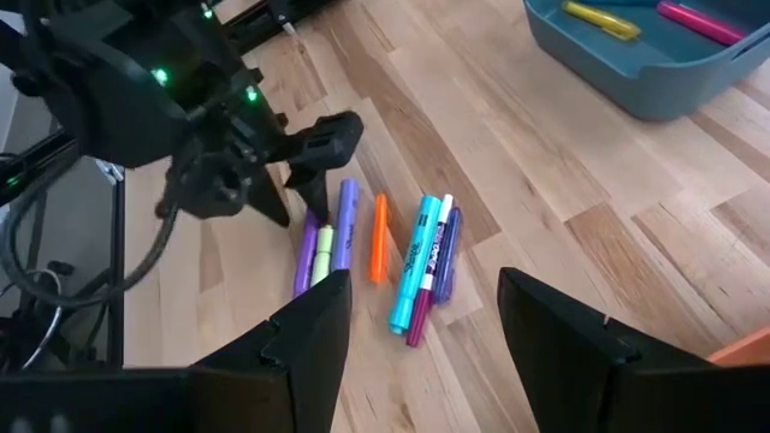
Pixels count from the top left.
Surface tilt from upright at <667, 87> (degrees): 13 degrees
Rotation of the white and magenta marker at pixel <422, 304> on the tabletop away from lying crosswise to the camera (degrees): 73 degrees
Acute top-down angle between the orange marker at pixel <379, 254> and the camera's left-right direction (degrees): 86 degrees
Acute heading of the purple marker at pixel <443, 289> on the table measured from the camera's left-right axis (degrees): 75 degrees
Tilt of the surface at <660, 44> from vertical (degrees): 88 degrees
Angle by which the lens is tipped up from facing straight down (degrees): 34 degrees
